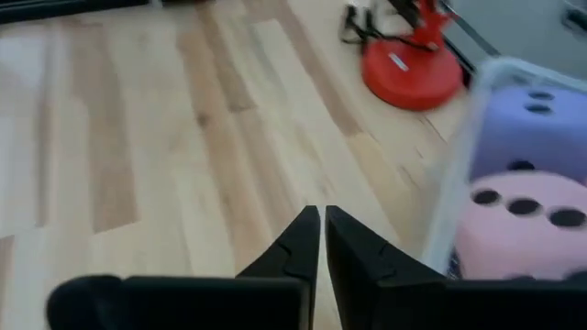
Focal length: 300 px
[request] Is the point at (443, 192) more remote from the camera than the point at (234, 94)? Yes or no?
[reply] No.
[request] Find the depth of the point at (259, 195). Give it in cm.
[reply] The point at (259, 195) sits about 34.8 cm away.
[request] Checking: how far is the point at (234, 94) from the point at (364, 136) in cm?
[reply] Somewhere around 19.1 cm.
[request] The point at (259, 245) is how far from the camera in cm?
[reply] Maybe 31.8 cm.
[request] Give the depth of the point at (364, 136) relative to the camera. Give it in cm.
[reply] About 40.0 cm.
[request] If I drew a straight line from the point at (259, 245) to the point at (86, 104), how long would it be in cm?
[reply] It comes to 30.6 cm.
[request] Say whether the point at (86, 104) is located less than 50 cm from the camera that shot this. Yes or no?
[reply] Yes.
[request] dist the point at (259, 195) to the point at (217, 106) in cm?
[reply] Looks like 14.8 cm.
